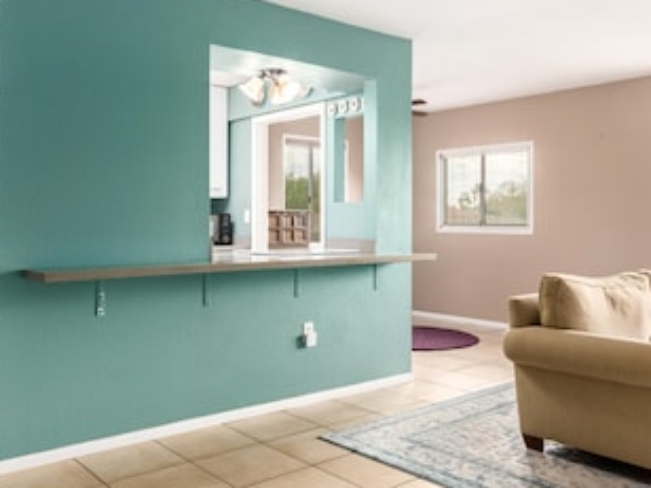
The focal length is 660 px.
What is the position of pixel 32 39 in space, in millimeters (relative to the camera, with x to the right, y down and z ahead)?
(-1404, -984, 3109)

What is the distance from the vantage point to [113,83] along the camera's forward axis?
3.37 metres

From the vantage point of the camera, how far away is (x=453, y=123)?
782 cm

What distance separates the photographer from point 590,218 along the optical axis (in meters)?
6.54

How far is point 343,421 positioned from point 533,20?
2.90 m

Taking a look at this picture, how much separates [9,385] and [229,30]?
226 cm

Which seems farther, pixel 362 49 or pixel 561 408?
pixel 362 49

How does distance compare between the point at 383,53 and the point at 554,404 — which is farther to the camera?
the point at 383,53

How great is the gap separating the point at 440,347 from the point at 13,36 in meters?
4.57

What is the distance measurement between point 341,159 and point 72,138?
2460mm

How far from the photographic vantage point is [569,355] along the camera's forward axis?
3.19 meters

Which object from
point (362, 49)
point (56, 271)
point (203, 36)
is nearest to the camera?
point (56, 271)

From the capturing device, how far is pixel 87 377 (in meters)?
3.34

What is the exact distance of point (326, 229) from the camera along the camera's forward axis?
17.3ft

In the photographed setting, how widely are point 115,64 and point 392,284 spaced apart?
2.47 meters

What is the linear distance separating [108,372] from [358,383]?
6.04ft

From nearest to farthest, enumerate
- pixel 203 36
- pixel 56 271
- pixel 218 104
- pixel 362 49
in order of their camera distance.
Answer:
pixel 56 271
pixel 203 36
pixel 362 49
pixel 218 104

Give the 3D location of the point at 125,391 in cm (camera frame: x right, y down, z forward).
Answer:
(-105, 78, 348)

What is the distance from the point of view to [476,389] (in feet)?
15.6

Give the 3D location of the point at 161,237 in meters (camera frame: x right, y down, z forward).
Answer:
(-0.89, -0.04, 3.58)

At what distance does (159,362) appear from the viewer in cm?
360

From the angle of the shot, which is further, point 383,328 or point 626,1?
point 383,328

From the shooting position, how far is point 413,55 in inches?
210
